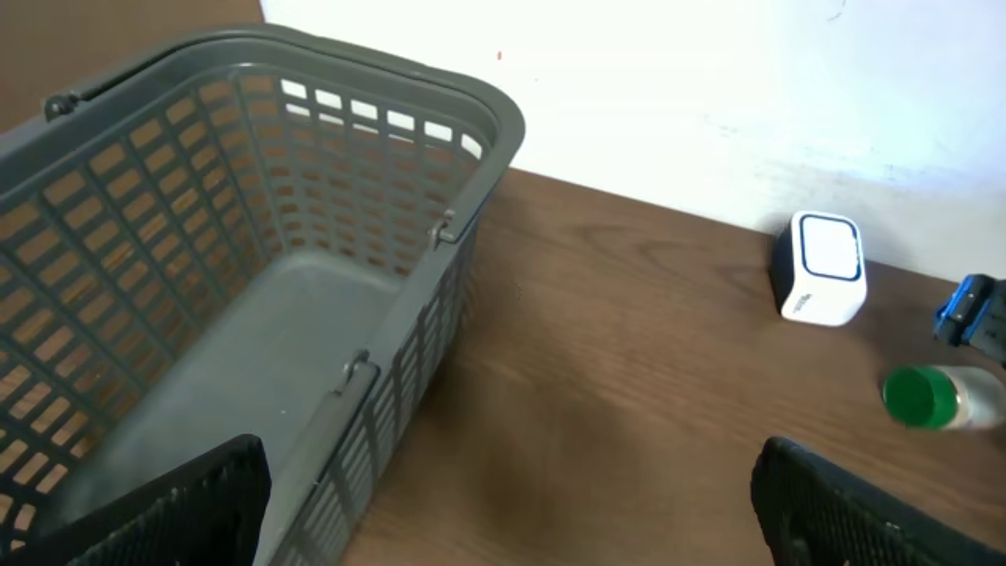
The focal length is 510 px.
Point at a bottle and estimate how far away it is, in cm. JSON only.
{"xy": [940, 398], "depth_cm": 49.0}
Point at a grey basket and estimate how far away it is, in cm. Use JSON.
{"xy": [245, 187], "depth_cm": 51.6}
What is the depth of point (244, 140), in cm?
49.0
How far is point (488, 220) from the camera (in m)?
0.71
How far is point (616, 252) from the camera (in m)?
0.69
